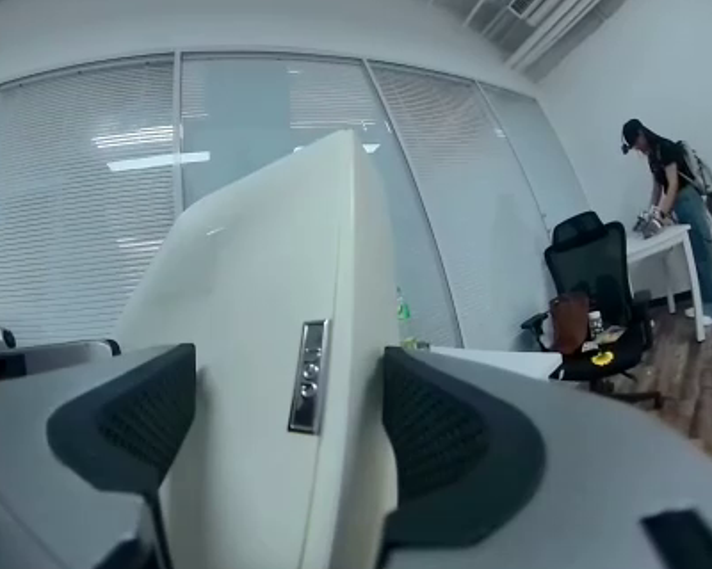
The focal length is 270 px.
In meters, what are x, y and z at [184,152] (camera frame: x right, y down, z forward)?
(-0.668, -0.507, 0.823)

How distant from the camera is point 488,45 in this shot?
2.009 metres

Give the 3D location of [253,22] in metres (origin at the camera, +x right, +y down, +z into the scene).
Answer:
(-0.513, -1.477, 0.987)

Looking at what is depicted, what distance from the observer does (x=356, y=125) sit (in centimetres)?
118.1

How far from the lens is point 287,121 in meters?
1.029

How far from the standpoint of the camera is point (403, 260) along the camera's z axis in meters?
1.179

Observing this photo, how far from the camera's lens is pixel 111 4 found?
0.595m

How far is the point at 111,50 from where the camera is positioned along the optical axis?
64.0cm

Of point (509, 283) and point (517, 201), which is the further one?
point (517, 201)

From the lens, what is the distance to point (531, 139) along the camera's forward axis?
1.887 m

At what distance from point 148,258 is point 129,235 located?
12.0cm

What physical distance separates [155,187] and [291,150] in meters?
0.584

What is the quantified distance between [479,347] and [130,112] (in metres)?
1.923

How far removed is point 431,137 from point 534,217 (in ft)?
2.974

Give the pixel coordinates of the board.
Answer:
(255,324)

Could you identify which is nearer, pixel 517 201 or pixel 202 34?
pixel 202 34

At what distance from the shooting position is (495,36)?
2062 millimetres

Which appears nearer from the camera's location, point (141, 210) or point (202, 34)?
point (141, 210)
